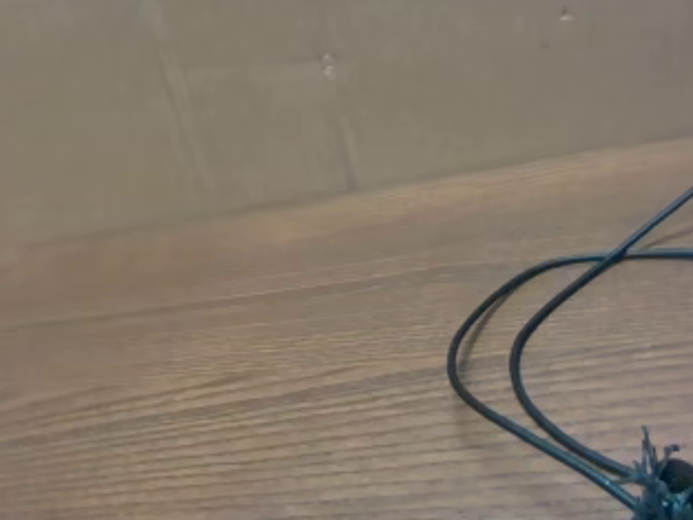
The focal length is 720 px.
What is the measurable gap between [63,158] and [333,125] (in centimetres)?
27.1

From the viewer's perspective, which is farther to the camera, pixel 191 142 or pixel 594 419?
pixel 191 142

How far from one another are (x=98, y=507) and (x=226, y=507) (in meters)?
0.075

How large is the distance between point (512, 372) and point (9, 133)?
21.18 inches

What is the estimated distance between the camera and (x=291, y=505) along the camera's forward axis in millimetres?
344

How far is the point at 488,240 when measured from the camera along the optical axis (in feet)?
1.666

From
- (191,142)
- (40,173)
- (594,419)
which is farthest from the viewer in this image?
(40,173)

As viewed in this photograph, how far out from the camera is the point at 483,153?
1.996 ft

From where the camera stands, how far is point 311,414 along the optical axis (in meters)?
0.396

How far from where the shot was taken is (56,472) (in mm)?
408

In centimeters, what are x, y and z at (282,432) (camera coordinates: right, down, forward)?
(-3.5, 9.3, 38.9)

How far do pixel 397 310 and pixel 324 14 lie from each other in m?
0.259

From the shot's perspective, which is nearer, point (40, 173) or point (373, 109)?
point (373, 109)

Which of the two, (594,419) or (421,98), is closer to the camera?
(594,419)

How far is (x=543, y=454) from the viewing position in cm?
33.2

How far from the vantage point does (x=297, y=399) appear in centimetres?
41.0

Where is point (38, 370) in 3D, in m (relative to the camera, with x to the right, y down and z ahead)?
(-0.225, 0.081, 0.513)

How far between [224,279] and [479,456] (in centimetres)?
28.1

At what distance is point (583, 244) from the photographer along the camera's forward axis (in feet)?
1.545

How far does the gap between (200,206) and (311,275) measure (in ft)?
0.652

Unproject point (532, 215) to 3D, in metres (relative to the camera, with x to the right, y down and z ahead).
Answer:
(0.132, -0.032, 0.523)

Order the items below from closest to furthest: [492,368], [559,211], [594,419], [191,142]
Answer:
[594,419] → [492,368] → [559,211] → [191,142]

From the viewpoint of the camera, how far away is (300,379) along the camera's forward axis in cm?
42.6
